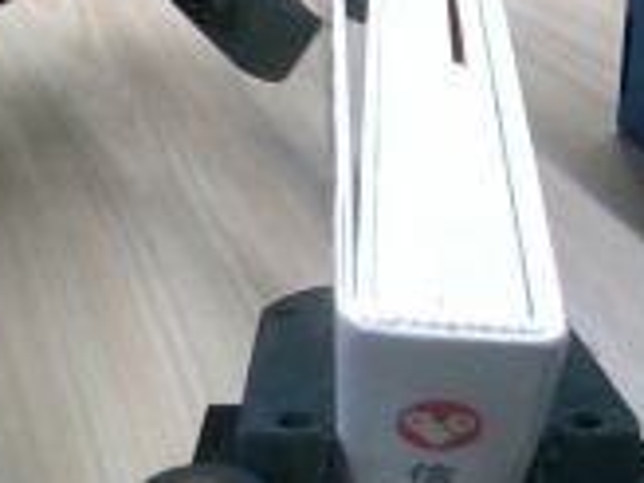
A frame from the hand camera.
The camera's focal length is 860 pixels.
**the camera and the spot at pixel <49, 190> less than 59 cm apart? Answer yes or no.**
Yes

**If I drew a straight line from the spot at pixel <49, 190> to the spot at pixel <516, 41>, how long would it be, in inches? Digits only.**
6.9

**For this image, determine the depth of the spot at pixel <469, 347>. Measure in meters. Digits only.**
0.066

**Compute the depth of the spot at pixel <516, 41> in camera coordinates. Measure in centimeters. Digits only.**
31.5

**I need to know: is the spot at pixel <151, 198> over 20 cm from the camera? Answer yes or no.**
Yes

